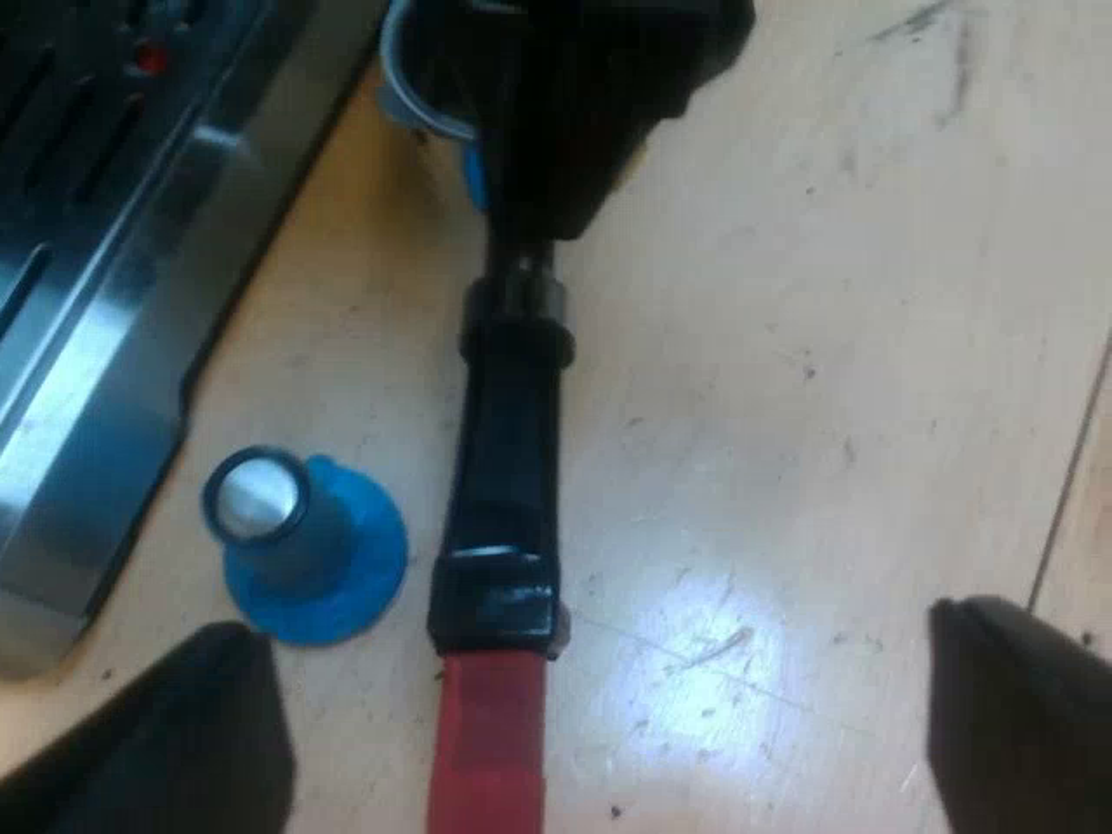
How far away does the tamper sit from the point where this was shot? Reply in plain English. That's 25.1cm.
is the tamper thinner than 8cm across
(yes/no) yes
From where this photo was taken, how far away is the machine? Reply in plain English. Maybe 27.2cm.
